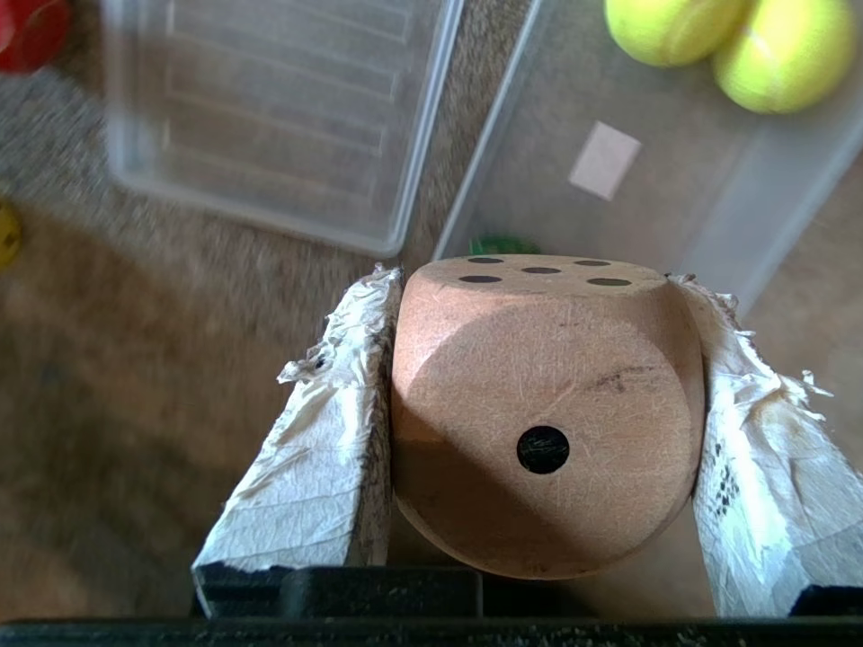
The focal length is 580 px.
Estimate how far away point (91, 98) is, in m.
0.365
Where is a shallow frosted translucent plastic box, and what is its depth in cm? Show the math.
Position in the image: (272, 93)
Edges: (108, 128), (431, 128)
Size in pixels = 431 - 108 = 323 px
True size ~ 20.9 cm
Depth = focal length * true size / size in pixels = 580 * 20.9 / 323 = 37.5 cm
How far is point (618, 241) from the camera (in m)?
0.406
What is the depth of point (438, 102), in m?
0.363
